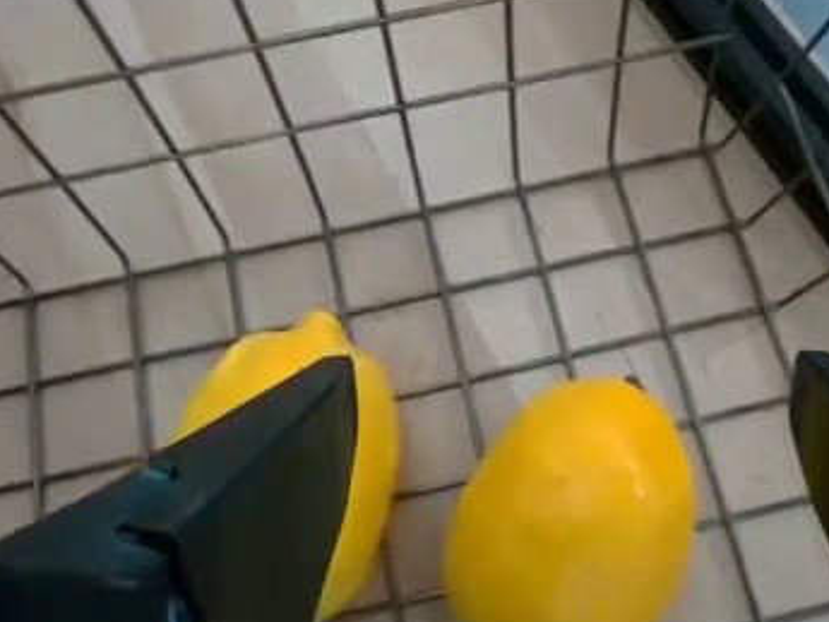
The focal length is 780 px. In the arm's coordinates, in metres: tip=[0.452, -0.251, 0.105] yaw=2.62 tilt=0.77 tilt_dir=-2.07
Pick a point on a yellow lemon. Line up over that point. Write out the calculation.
Yellow lemon: pixel (573, 519)
Spot straight below the gripper: (552, 449)
Gap right in the image ≈ 0.004 m
Gap up in the image ≈ -0.013 m
Image right, in the arm's axes = (cos(yaw), sin(yaw)) = (cos(2.62), sin(2.62)) = (-0.867, 0.498)
Image up, in the arm's axes = (-sin(yaw), cos(yaw)) = (-0.498, -0.867)
Move = gap right * image right + gap up * image up = 0.004 * (-0.867, 0.498) + (-0.013) * (-0.498, -0.867) = (0.003, 0.013) m
New position = tip + move = (0.452, -0.251) + (0.003, 0.013) = (0.455, -0.238) m
Distance to move = sqrt(0.003^2 + 0.013^2) = 0.013 m
Lined up before the move (within 0.02 m)? 0.013 < 0.02, so yes
